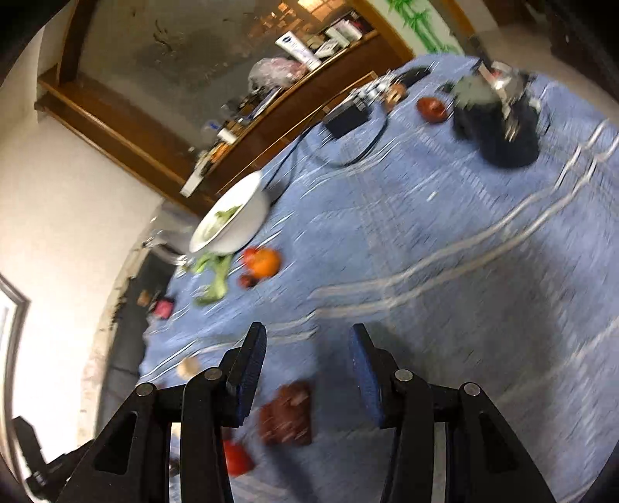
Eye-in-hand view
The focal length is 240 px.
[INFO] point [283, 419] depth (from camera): 12.0 cm
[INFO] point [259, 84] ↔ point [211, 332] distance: 91.4 cm
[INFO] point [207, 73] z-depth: 78.3 cm
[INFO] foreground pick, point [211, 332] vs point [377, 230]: point [377, 230]
